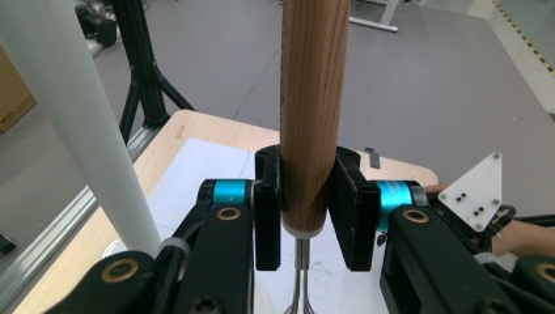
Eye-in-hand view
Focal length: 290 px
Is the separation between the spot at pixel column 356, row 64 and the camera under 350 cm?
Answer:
Yep.
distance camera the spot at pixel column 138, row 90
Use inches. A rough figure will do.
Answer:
49 in.
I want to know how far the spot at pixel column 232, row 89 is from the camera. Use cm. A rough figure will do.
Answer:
170 cm.
